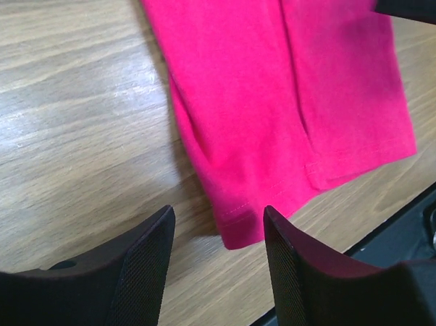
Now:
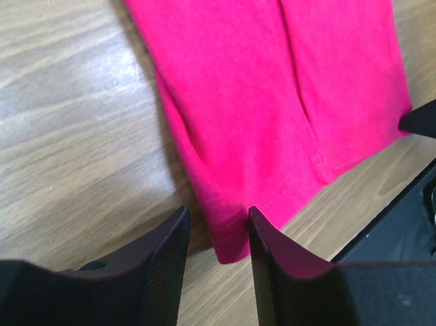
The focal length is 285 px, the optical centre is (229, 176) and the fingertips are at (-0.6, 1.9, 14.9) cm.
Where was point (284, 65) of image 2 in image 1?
[286, 80]
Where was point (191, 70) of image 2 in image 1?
[200, 77]
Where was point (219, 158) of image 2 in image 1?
[221, 157]
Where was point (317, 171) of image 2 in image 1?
[311, 178]
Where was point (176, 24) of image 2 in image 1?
[190, 38]
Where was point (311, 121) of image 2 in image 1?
[308, 133]
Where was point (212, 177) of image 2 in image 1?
[215, 173]
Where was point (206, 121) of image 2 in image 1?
[211, 123]
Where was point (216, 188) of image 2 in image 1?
[219, 183]
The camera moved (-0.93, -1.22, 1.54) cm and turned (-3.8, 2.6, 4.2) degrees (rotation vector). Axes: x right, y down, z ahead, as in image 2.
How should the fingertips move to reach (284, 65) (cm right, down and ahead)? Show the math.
Match in image 1: (286, 80)
Lens distortion: small
Without the rotation = (286, 80) rotated by (3.8, -2.6, -4.2) degrees = (266, 56)
Parallax in x = 266 - 284 = -18 px
Pixels from centre = 266 - 229 = 37 px
Depth = (focal length · move right - pixels from centre · move ahead) / parallax = (285 · (-0.93) - 37 · 1.54) / (-18) = (-265.05 - 56.98) / (-18) = -322.03 / (-18) = 17.9 cm
Right of the camera = (x - centre x) · depth / focal length = (284 - 229) · 17.9 / 285 = 3.5 cm
Down from the camera = (y - centre y) · depth / focal length = (65 - 176) · 17.9 / 285 = -7.0 cm
Offset = (right, down, depth) - fingertips = (3.5, -7.0, 17.9) - (-0.6, 1.9, 14.9) = (4.1, -8.9, 3.0) cm
Between the fingers? no
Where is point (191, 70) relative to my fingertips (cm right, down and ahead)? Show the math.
Match in image 1: (200, 77)
Lens distortion: small
Without the rotation = (200, 77) rotated by (3.8, -2.6, -4.2) degrees = (178, 58)
Parallax in x = 178 - 191 = -13 px
Pixels from centre = 178 - 229 = -51 px
Depth = (focal length · move right - pixels from centre · move ahead) / parallax = (285 · (-0.93) - (-51) · 1.54) / (-13) = (-265.05 - (-78.54)) / (-13) = -186.51 / (-13) = 14.3 cm
Right of the camera = (x - centre x) · depth / focal length = (191 - 229) · 14.3 / 285 = -1.9 cm
Down from the camera = (y - centre y) · depth / focal length = (70 - 176) · 14.3 / 285 = -5.3 cm
Offset = (right, down, depth) - fingertips = (-1.9, -5.3, 14.3) - (-0.6, 1.9, 14.9) = (-1.3, -7.2, -0.6) cm
Between the fingers? no
